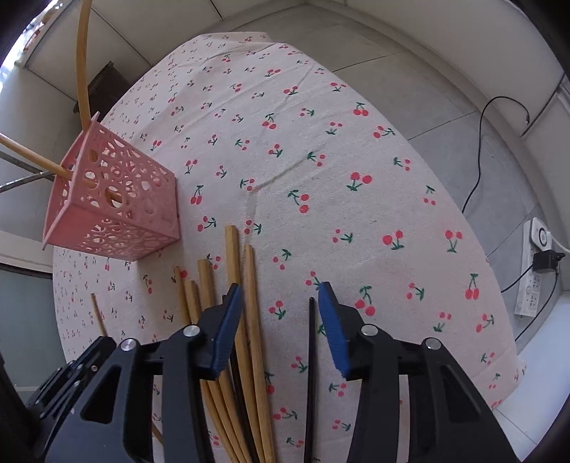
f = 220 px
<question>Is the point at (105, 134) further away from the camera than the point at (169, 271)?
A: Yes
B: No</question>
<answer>B</answer>
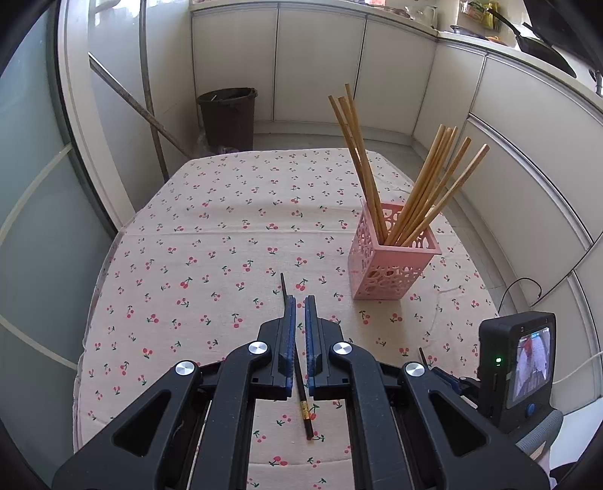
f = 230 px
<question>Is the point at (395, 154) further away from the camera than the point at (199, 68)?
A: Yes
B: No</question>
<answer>A</answer>
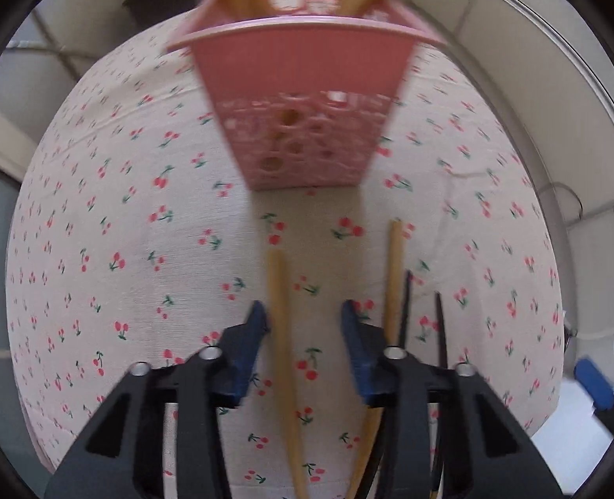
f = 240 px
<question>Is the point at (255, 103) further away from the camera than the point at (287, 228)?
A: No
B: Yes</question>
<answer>A</answer>
